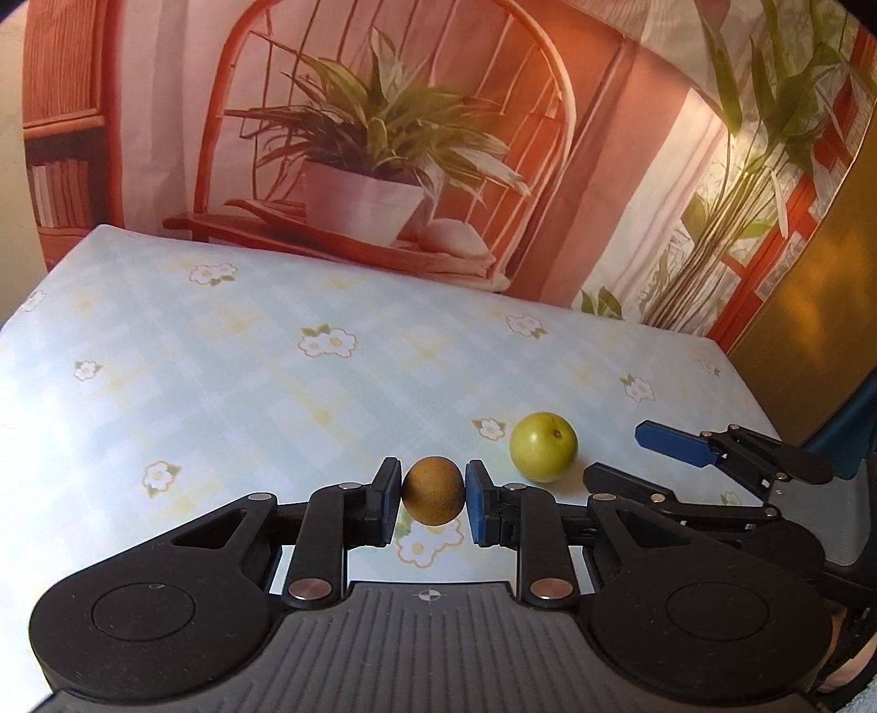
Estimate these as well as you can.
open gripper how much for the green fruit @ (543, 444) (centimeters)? 4.5 cm.
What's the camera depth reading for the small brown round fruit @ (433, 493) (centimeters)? 13.3 cm.
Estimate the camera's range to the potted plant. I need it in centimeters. 39.1 cm.
